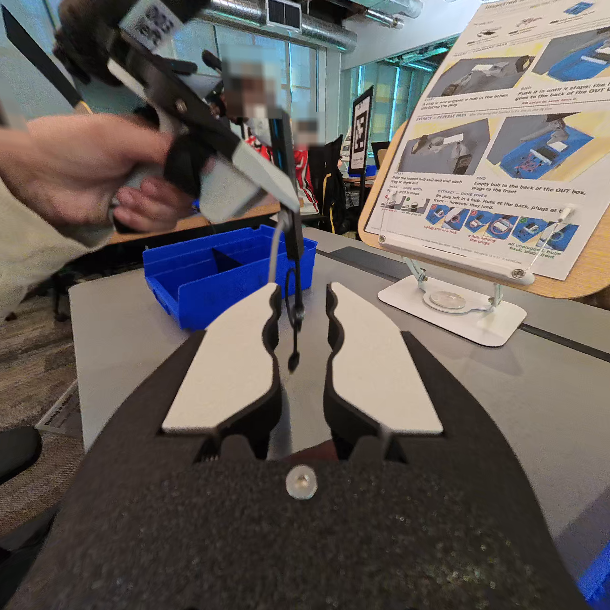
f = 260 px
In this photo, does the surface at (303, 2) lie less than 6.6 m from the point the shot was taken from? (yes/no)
yes

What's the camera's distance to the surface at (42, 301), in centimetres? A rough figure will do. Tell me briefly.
The depth of the surface at (42, 301) is 207 cm.

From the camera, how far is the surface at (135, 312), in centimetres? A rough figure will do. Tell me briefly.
Relative to the camera, the surface at (135, 312) sits at a depth of 51 cm.

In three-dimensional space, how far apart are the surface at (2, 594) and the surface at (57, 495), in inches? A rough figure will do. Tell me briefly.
distance from the surface at (2, 594) to the surface at (57, 495) is roughly 35 in

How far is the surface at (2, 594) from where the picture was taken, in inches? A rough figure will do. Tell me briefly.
The surface at (2, 594) appears at a camera distance of 11 in.

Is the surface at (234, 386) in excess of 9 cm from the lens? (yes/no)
no

